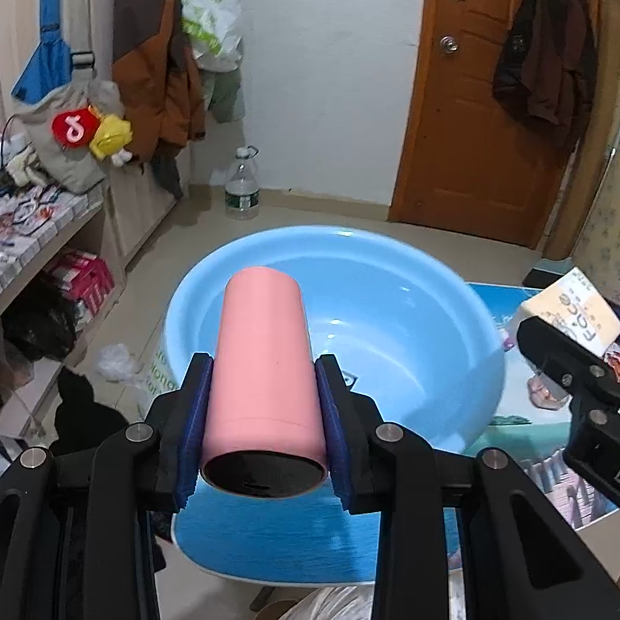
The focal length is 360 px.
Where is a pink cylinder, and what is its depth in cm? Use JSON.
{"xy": [263, 438], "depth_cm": 8.2}
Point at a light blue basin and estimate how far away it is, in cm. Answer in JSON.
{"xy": [400, 322], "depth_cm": 34.3}
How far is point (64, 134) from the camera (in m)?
0.772
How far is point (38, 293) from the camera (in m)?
0.919
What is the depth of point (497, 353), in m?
0.227
